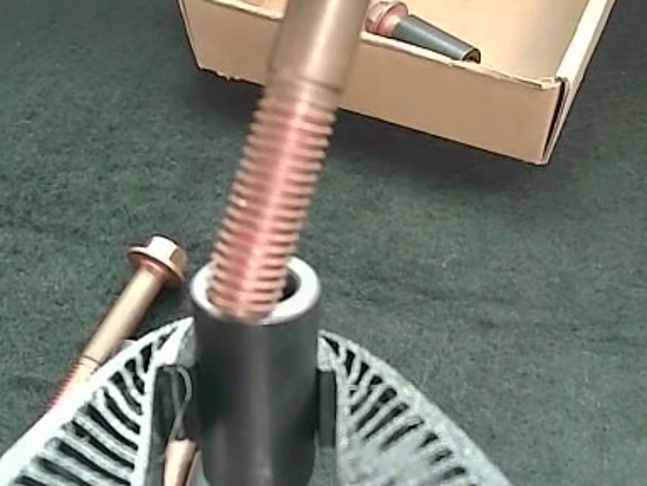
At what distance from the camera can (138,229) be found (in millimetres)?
283

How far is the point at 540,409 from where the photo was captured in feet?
0.744

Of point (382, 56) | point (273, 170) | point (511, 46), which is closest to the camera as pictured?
point (273, 170)

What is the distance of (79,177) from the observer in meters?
0.303

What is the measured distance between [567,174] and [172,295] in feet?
0.485

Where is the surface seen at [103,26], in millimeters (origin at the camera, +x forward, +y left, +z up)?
(363, 107, 105)

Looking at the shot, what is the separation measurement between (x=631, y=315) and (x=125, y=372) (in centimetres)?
18.0

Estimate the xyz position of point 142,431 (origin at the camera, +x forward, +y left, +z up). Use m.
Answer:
(0.103, 0.024, -0.025)

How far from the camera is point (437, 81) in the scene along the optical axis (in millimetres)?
268

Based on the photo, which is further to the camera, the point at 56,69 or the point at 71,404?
the point at 56,69

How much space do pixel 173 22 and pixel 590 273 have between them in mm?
221

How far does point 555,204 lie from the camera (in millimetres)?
273

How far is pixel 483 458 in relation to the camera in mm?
99

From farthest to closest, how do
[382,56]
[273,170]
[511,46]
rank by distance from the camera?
1. [511,46]
2. [382,56]
3. [273,170]

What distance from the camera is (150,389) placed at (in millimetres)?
110

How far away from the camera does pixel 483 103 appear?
0.266m

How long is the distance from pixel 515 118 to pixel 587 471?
0.379 ft

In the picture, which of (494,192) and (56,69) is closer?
(494,192)

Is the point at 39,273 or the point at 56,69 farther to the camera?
the point at 56,69

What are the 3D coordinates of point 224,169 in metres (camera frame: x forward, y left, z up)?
(0.296, 0.039, 0.029)

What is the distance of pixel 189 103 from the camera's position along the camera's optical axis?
0.323 metres

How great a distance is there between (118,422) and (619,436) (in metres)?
0.164

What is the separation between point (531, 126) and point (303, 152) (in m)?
0.179
